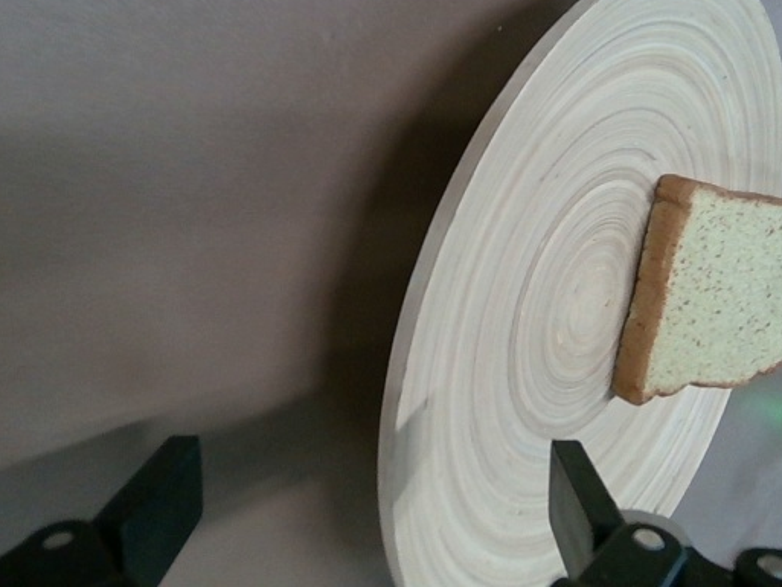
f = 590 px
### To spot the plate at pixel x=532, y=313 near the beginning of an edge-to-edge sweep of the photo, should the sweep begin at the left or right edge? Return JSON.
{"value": "right"}

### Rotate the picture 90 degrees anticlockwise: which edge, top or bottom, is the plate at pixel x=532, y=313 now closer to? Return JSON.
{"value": "top"}

